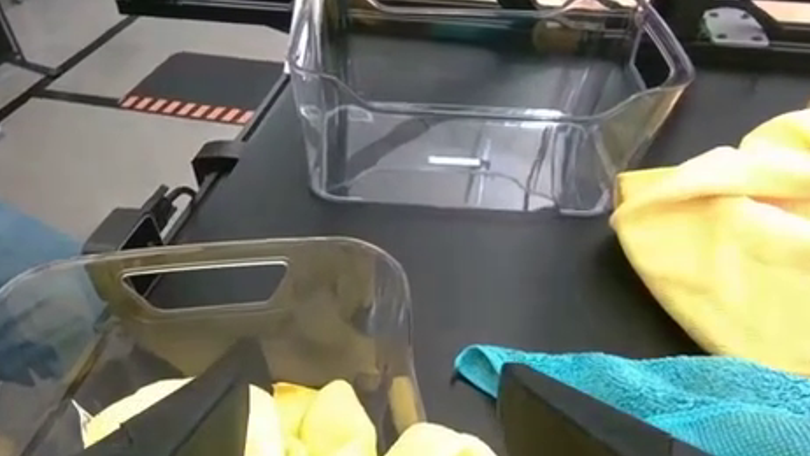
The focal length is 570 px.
Straight-line distance from the fingertips of the gripper to the turquoise towel located at 796,428: at most 20in? Answer: Yes.
The yellow towel located at 749,225 doesn't move. Which direction in the frame, up or down, does the turquoise towel located at 796,428 have to travel to reach it? Answer: Up.
The yellow towel located at 749,225: move left or right to align with the gripper? Answer: Left.
